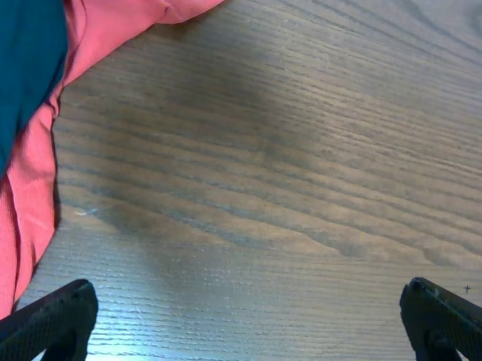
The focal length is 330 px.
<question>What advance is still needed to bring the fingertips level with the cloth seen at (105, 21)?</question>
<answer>16.4cm</answer>
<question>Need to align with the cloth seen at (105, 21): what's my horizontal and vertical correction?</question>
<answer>9.4cm left, 7.3cm up</answer>
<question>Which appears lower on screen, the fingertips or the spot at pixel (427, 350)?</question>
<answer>the spot at pixel (427, 350)</answer>
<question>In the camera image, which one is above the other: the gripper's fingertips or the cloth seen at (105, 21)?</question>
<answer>the cloth seen at (105, 21)</answer>
